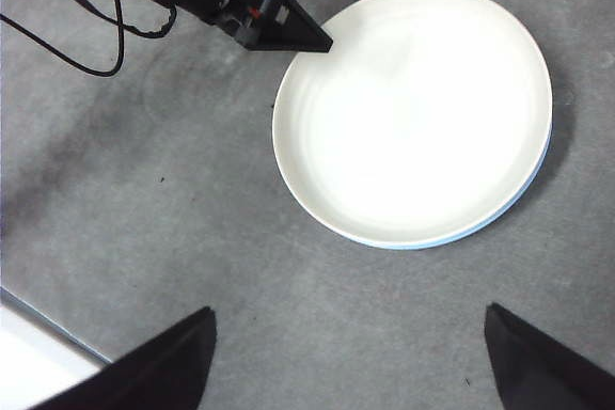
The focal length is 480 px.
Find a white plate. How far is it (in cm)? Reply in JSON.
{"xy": [411, 131], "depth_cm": 37.8}
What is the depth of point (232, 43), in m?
0.48
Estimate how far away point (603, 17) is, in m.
0.38
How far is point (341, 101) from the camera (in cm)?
40.3
